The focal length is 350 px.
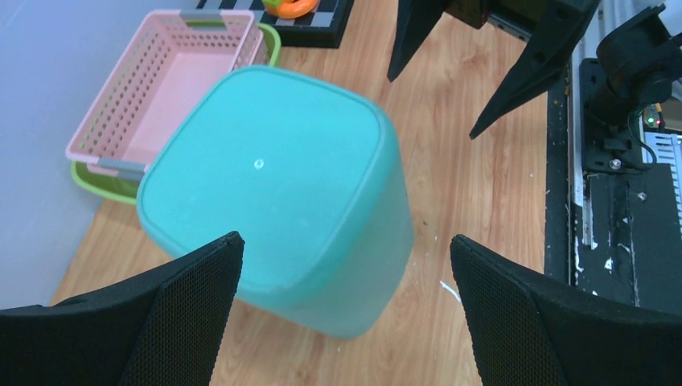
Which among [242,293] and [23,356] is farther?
[242,293]

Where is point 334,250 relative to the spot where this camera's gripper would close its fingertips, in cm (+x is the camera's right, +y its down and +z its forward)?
(-0.8, 1.7, 8.1)

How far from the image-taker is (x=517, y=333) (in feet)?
0.299

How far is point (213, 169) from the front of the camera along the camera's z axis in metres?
0.269

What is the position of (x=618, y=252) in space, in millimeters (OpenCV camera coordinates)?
(340, 70, 429)

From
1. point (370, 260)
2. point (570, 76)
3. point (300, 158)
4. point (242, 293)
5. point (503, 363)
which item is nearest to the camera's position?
point (503, 363)

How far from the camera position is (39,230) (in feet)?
1.663

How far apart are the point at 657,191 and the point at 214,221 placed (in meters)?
0.536

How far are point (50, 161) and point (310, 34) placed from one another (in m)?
0.463

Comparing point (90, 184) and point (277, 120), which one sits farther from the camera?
point (90, 184)

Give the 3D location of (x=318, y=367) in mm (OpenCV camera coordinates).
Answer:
(-37, 215, 436)

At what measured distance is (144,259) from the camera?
1.769 feet

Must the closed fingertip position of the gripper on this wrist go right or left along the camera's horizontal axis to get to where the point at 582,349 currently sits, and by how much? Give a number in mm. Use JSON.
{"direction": "right", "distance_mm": 46}

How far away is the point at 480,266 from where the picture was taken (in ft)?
0.385

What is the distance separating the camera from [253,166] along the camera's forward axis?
0.264m

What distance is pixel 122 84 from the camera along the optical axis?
22.04 inches

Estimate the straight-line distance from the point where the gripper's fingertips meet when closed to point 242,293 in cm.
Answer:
11.4

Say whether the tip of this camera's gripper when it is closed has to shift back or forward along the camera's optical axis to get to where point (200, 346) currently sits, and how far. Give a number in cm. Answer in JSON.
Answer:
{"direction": "back", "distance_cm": 4.1}

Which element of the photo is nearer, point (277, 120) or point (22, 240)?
point (277, 120)

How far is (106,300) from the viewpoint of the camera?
0.247ft

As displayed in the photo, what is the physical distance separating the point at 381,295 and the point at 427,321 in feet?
0.278

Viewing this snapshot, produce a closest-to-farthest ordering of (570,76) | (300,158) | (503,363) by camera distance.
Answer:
(503,363) < (300,158) < (570,76)

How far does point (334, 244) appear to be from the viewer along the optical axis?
0.230m

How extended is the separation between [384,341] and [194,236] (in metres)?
0.289

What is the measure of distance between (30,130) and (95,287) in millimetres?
244

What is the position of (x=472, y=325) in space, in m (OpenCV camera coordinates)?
(0.045, 0.047, 0.125)

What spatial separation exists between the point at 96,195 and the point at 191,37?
0.322 metres
